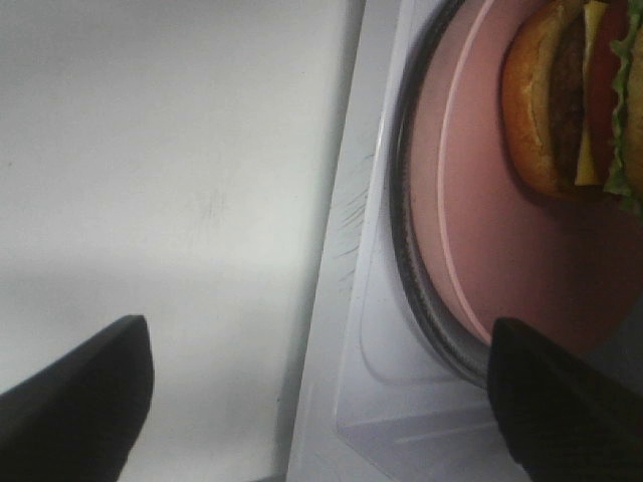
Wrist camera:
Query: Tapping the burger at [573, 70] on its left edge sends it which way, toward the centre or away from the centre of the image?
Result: Away from the centre.
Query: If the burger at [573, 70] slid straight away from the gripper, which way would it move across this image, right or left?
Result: Right.
